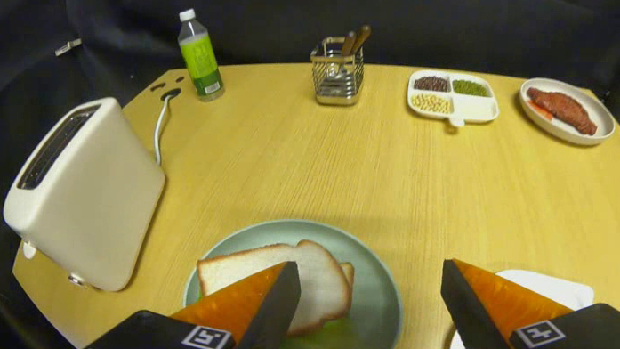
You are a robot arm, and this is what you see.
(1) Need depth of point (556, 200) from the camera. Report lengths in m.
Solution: 0.27 m.
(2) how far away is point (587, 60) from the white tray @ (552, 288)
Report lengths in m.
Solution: 0.71 m.
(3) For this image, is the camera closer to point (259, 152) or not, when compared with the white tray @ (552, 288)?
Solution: No.
